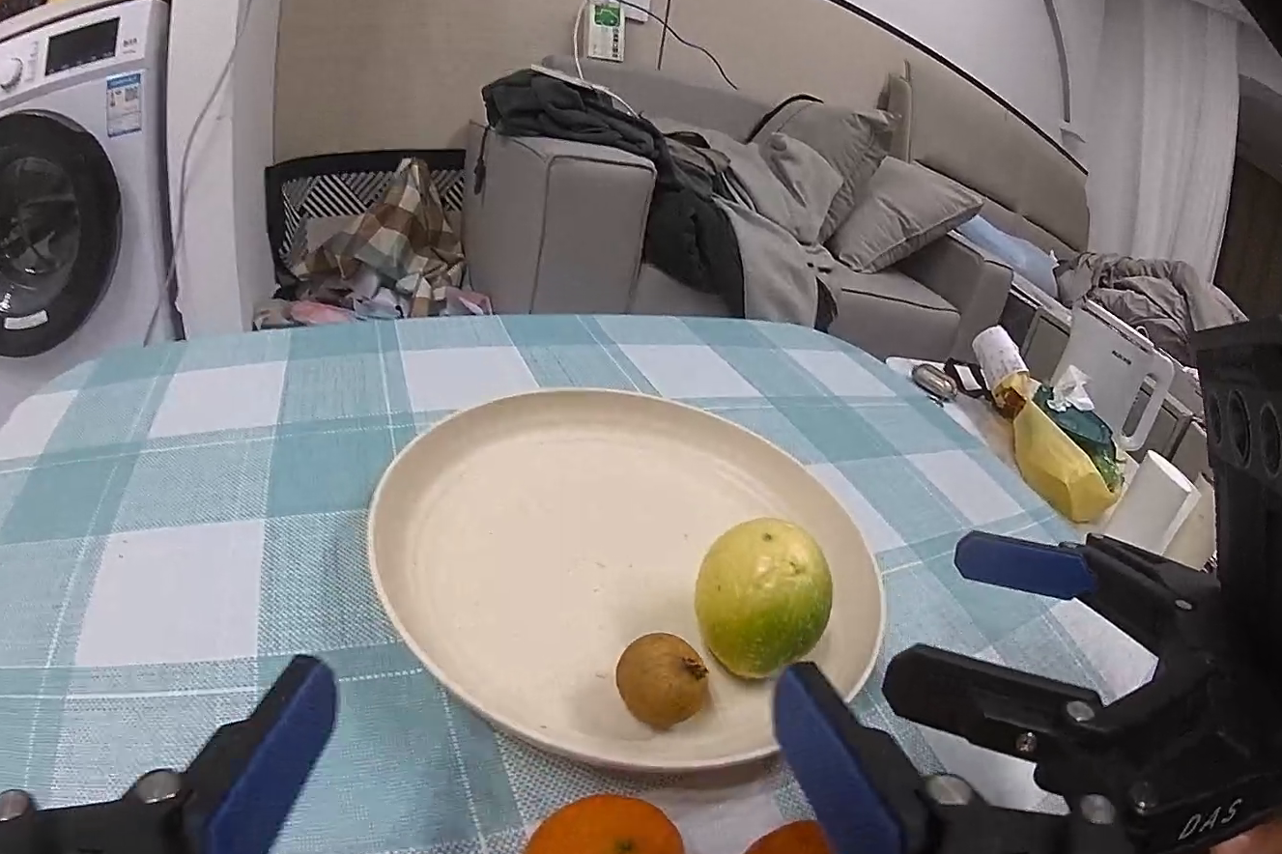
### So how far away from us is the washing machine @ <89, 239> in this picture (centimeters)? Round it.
Estimated at 66cm.

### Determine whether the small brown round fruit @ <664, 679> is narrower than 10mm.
No.

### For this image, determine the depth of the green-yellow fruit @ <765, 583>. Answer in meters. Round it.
0.18m, roughly.

